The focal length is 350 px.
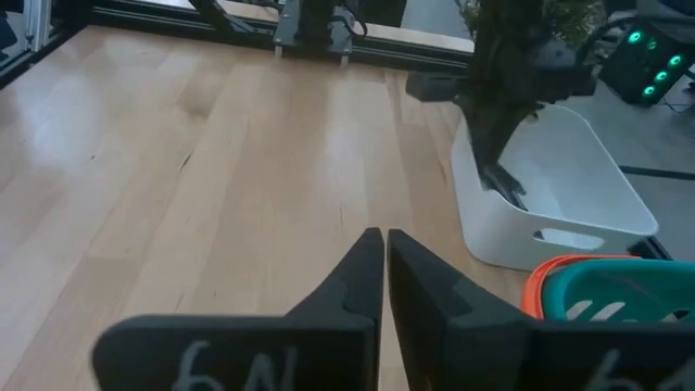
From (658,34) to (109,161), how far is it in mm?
3340

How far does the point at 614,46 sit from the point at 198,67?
3379mm

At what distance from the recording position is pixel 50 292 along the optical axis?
0.815 ft

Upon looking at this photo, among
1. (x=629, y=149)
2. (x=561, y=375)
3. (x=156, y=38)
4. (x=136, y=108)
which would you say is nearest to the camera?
(x=561, y=375)

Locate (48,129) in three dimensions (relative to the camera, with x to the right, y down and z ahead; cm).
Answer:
(-30.8, -6.6, 36.0)

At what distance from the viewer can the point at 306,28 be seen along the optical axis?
0.550 meters

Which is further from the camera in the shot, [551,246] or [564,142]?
[564,142]

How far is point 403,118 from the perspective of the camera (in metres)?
0.485

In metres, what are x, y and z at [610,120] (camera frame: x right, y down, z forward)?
(1.773, -0.500, 2.347)

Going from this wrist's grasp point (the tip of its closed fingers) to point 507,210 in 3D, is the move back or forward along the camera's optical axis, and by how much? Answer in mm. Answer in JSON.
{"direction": "forward", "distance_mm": 174}

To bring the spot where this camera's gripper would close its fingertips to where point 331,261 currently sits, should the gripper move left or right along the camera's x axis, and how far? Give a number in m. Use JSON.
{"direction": "left", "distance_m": 0.024}

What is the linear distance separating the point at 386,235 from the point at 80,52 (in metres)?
0.478

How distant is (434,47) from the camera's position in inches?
24.88

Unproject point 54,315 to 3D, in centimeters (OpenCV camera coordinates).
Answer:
(-20.0, 8.3, 23.9)

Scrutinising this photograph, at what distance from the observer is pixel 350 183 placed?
378 millimetres

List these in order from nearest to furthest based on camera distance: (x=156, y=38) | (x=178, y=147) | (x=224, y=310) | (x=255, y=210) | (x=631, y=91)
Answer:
(x=224, y=310) → (x=255, y=210) → (x=178, y=147) → (x=156, y=38) → (x=631, y=91)

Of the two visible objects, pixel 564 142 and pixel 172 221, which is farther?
pixel 564 142

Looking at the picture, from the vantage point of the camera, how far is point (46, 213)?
29.2 cm

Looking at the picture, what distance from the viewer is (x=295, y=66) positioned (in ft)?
1.761

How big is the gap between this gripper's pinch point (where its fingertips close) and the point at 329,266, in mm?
200

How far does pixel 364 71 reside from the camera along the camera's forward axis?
564 millimetres

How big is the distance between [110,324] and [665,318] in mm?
400

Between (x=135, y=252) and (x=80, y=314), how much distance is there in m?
0.056

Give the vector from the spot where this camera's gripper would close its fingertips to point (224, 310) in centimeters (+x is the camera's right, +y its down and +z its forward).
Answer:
(-10.2, 6.8, 15.2)

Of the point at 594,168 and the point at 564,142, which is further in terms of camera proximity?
the point at 564,142

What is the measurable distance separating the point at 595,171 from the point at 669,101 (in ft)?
10.664

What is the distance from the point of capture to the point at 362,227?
338 millimetres
